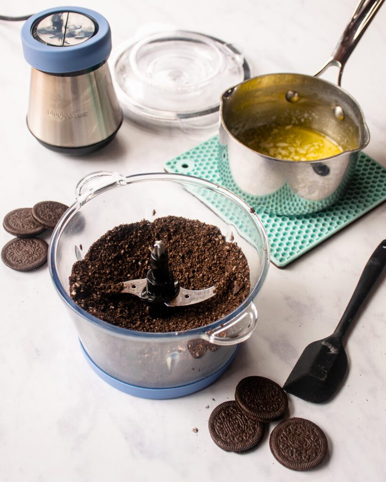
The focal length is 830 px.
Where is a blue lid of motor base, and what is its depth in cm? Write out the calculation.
Pixel: (65, 39)
Endpoints: (22, 42), (110, 36)
Size in pixels = √((110 − 22)² + (42 − 36)²) = 88 px
Actual size ≈ 8.3 cm
Depth = focal length × actual size ÷ size in pixels = 830 × 8.3 ÷ 88 = 78.3 cm
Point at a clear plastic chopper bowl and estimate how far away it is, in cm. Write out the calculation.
Pixel: (146, 348)
Endpoints: (141, 175), (171, 397)
Size in pixels = √((171 − 141)² + (397 − 175)²) = 224 px
Actual size ≈ 18.8 cm
Depth = focal length × actual size ÷ size in pixels = 830 × 18.8 ÷ 224 = 69.7 cm
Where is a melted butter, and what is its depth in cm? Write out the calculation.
Pixel: (289, 142)
Endpoints: (237, 136), (342, 149)
Size in pixels = √((342 − 237)² + (149 − 136)²) = 106 px
Actual size ≈ 11.2 cm
Depth = focal length × actual size ÷ size in pixels = 830 × 11.2 ÷ 106 = 87.7 cm
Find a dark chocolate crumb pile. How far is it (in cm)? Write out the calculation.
Pixel: (185, 265)
Endpoints: (69, 279), (247, 268)
Size in pixels = √((247 − 69)² + (279 − 268)²) = 178 px
Actual size ≈ 15.4 cm
Depth = focal length × actual size ÷ size in pixels = 830 × 15.4 ÷ 178 = 71.8 cm
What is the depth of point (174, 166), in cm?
87.3
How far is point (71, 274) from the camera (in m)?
0.701
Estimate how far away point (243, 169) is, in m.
0.796
